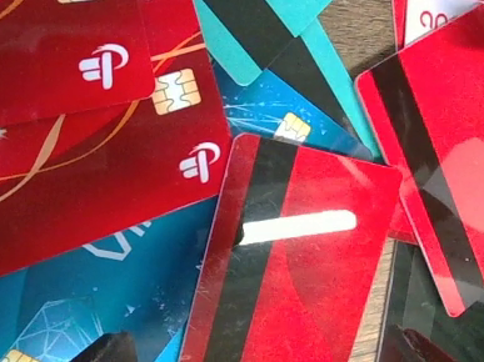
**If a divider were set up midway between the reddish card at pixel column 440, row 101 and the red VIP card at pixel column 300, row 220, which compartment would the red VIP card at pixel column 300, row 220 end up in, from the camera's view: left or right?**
left

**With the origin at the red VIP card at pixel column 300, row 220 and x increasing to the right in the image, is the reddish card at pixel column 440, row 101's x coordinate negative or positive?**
positive

